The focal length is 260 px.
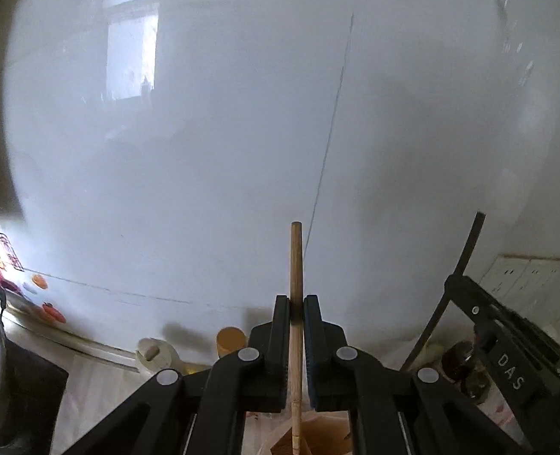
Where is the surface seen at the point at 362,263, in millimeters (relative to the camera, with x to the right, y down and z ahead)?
(85, 37, 259)

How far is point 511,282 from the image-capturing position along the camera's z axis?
29.1 centimetres

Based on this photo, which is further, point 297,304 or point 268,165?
point 268,165

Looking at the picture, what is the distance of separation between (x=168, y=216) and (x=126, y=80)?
12.7cm

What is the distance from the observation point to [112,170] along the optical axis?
0.20 m

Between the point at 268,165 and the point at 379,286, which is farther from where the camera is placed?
the point at 379,286

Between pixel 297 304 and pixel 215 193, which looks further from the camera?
pixel 215 193

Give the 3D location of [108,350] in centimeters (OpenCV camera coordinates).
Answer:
(-33.0, 23.0, 38.0)

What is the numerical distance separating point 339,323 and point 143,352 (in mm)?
256

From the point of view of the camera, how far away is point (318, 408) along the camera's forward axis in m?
0.06

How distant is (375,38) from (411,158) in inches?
4.01

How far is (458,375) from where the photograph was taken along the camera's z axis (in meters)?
0.30

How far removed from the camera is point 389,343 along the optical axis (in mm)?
352

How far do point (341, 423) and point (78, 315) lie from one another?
1.407 ft

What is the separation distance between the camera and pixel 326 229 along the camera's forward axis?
0.23m

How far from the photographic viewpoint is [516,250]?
25.4 cm

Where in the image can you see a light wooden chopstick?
[295,268]

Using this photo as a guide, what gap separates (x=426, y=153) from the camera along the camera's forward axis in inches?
7.43
